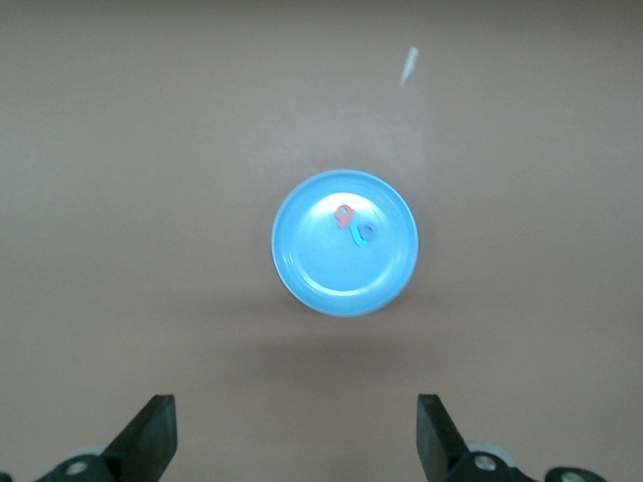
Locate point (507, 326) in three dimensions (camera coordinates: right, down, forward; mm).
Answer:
(266, 122, 580)

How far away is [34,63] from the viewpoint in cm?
57.1

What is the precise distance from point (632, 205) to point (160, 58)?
0.69 metres

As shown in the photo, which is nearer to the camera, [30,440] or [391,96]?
[391,96]

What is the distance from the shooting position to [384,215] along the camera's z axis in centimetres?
56.6

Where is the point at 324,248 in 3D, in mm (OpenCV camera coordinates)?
(4, 11, 570)

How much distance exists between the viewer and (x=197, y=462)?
0.61 m

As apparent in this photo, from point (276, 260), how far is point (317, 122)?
0.20 meters

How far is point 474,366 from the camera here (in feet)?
1.92

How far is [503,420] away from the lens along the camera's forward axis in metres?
0.59

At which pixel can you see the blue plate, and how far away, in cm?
[320, 276], 57.2 cm

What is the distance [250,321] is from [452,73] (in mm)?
445

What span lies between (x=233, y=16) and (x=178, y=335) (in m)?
0.45

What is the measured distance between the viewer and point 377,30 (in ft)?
1.82

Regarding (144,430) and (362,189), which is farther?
(362,189)

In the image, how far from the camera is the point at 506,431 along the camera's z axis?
59.1 centimetres

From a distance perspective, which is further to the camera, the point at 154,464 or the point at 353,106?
the point at 353,106

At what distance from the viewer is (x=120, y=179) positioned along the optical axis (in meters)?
0.58
